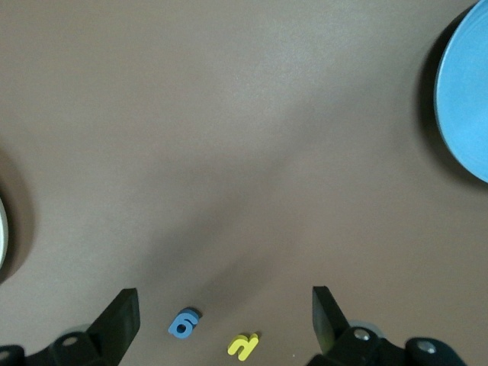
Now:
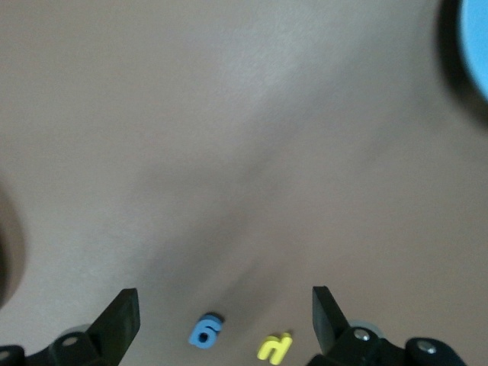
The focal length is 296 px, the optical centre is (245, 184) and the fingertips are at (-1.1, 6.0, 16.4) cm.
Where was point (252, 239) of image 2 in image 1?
[243, 239]
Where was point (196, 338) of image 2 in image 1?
[175, 328]
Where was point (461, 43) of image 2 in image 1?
[435, 102]
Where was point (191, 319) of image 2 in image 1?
[173, 311]
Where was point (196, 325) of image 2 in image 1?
[176, 317]
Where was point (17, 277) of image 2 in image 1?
[23, 254]
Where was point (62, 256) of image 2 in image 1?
[66, 241]
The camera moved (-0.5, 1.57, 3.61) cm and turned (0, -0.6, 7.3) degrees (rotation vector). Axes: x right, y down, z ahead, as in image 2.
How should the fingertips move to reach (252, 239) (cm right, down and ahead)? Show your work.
In image 1: (243, 239)
Lens distortion: small
Without the rotation = (243, 239) rotated by (0, 0.6, -7.3) degrees = (253, 239)
Disparity in x = 253 − 252 = 1 px, too small to triangulate
Estimated depth ≈ 27.9 cm
Right of the camera = (x − centre x) × depth ÷ focal length = (252 − 245) × 27.9 ÷ 296 = 0.7 cm
Down from the camera = (y − centre y) × depth ÷ focal length = (239 − 184) × 27.9 ÷ 296 = 5.2 cm
Offset = (right, down, depth) − fingertips = (0.7, 5.2, 27.9) − (-1.1, 6.0, 16.4) = (1.8, -0.8, 11.5) cm
Between the fingers? no
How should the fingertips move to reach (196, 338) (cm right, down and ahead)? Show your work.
In image 1: (175, 328)
Lens distortion: small
Without the rotation = (175, 328) rotated by (0, 0.6, -7.3) degrees = (197, 335)
Disparity in y = 335 − 338 = -3 px, too small to triangulate
Estimated depth ≈ 28.6 cm
Right of the camera = (x − centre x) × depth ÷ focal length = (196 − 245) × 28.6 ÷ 296 = -4.7 cm
Down from the camera = (y − centre y) × depth ÷ focal length = (338 − 184) × 28.6 ÷ 296 = 14.9 cm
Offset = (right, down, depth) − fingertips = (-4.7, 14.9, 28.6) − (-1.1, 6.0, 16.4) = (-3.6, 8.9, 12.2) cm
Between the fingers? no
